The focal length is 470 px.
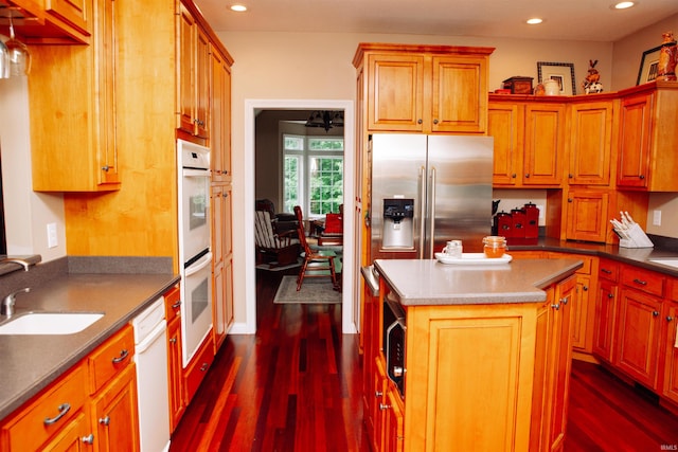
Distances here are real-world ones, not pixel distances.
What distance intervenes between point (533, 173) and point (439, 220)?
44.3 inches

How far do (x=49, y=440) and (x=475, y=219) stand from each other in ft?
10.1

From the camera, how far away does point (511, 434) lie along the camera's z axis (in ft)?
6.07

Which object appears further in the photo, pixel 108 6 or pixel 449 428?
pixel 108 6

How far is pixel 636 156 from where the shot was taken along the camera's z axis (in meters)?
3.61

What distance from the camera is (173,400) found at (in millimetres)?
2498

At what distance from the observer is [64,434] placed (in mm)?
1426

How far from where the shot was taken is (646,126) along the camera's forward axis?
11.5ft

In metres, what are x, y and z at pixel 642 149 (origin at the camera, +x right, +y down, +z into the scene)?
(2.29, -0.58, 3.54)

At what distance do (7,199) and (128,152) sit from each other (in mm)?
607

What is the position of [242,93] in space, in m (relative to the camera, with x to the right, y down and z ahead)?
(-0.86, -1.17, 4.16)

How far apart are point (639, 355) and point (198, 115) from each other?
3298 mm

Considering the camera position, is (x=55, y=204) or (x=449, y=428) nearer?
(x=449, y=428)

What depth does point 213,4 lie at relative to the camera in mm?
3490

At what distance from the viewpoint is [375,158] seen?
3537mm

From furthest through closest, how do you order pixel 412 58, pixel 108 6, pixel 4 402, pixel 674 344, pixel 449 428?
pixel 412 58, pixel 674 344, pixel 108 6, pixel 449 428, pixel 4 402

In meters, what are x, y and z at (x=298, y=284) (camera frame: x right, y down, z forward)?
(-0.51, 0.73, 5.92)

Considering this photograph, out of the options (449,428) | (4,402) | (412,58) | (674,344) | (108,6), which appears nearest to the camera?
(4,402)

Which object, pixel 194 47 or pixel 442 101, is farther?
pixel 442 101

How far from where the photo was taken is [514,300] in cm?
177

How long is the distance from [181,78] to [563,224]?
3327 millimetres

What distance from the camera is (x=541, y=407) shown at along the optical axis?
2119mm

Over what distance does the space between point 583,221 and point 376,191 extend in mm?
1884
